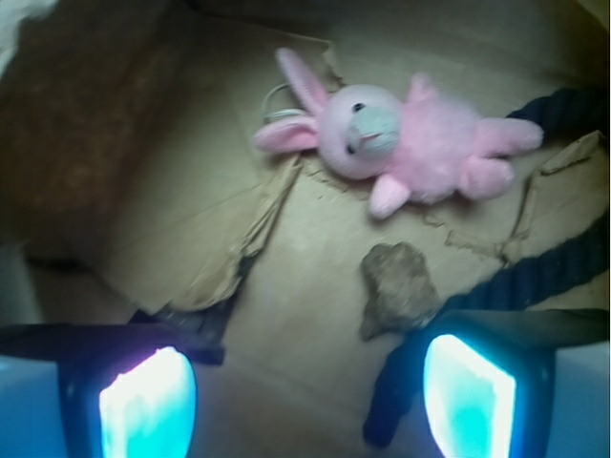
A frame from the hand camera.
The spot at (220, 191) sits 0.155 metres from the camera.
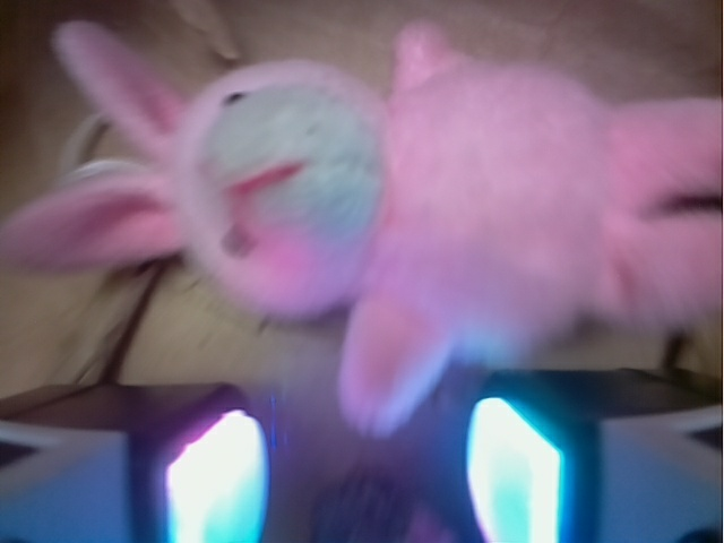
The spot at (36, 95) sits 0.080 metres from the camera.
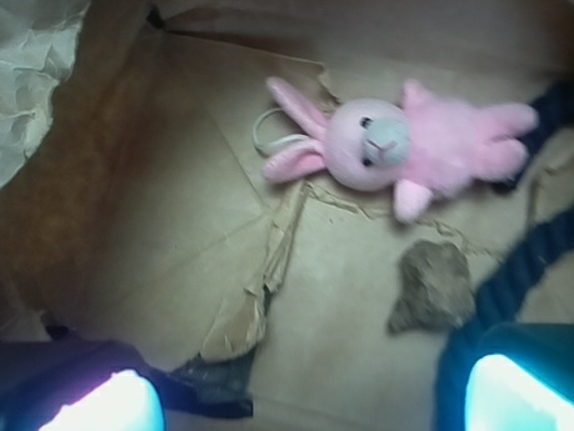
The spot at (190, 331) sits 0.175 metres from the camera.
